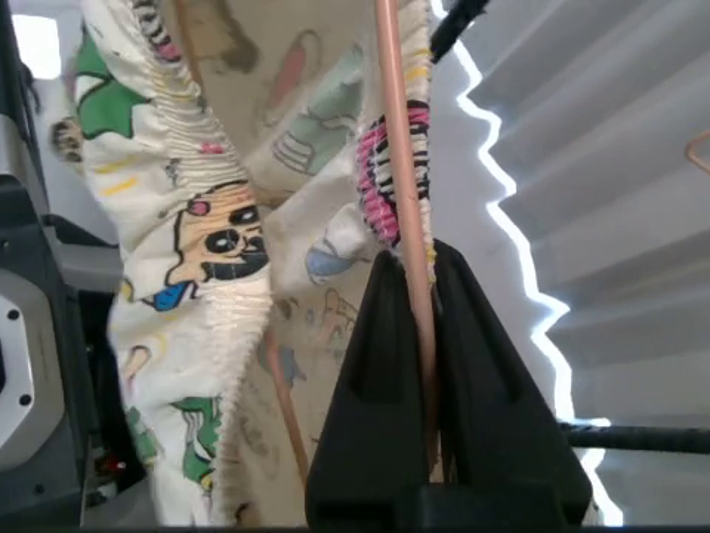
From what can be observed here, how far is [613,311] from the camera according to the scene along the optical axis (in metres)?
1.25

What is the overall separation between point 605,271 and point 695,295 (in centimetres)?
23.3

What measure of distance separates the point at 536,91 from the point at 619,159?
0.35 metres

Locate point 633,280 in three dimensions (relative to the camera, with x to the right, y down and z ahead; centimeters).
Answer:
(70.5, 3.5, 118.9)

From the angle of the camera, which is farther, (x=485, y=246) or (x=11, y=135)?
(x=485, y=246)

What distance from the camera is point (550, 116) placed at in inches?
53.11

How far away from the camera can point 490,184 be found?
145.7cm

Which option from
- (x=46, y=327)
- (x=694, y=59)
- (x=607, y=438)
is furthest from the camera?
(x=694, y=59)

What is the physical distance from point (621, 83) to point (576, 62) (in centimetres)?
16.7

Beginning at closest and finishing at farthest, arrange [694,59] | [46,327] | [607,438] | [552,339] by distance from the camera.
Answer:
1. [46,327]
2. [607,438]
3. [694,59]
4. [552,339]

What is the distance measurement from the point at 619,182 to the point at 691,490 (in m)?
0.77

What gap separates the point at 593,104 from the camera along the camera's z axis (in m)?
1.22

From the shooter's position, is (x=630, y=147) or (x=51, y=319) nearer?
(x=51, y=319)

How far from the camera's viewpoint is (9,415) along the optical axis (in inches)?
13.05

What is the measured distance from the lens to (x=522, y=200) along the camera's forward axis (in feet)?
4.80

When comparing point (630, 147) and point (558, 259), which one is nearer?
point (630, 147)

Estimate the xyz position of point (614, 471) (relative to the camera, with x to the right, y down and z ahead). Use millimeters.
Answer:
(725, 573, 1312)

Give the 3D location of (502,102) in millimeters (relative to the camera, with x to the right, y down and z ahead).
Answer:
(463, -517, 1501)

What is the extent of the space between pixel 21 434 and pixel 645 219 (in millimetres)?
1248

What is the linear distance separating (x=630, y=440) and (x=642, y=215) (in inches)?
28.40

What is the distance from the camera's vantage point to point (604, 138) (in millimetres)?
1213

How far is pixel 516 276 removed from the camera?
139.9 centimetres

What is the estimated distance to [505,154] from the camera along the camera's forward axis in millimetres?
1494
